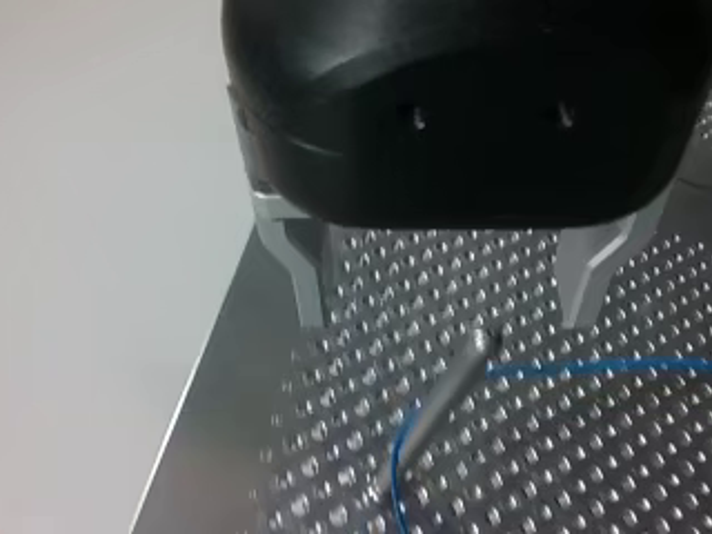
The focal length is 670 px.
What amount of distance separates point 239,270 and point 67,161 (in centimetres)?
13.1

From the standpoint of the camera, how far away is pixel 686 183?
55.4cm

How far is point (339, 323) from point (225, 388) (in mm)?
77

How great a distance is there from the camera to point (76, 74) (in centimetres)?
48.4

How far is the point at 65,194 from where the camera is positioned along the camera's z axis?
0.422m

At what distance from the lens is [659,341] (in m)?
0.449

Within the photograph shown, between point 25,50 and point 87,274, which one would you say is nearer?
point 87,274

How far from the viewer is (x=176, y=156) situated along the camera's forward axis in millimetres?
460

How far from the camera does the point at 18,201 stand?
411mm

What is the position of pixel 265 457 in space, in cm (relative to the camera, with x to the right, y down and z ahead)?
(-4.6, 9.8, 34.9)

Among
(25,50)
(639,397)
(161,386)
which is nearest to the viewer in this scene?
(161,386)

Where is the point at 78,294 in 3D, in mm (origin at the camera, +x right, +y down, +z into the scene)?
(-152, 16, 382)

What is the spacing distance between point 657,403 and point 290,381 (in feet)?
0.769

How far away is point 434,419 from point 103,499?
6.48 inches

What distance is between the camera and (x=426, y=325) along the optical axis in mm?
416

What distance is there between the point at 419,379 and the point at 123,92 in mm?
287

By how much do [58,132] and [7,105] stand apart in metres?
0.037

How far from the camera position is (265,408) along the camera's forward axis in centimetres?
36.4

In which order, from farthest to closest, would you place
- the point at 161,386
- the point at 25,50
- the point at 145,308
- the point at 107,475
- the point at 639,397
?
the point at 25,50
the point at 639,397
the point at 145,308
the point at 161,386
the point at 107,475

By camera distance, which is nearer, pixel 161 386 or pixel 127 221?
pixel 161 386

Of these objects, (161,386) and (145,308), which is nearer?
(161,386)

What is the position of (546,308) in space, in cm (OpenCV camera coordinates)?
(12.7, 2.7, 44.5)

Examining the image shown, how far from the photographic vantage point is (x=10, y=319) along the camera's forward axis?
1.202 ft
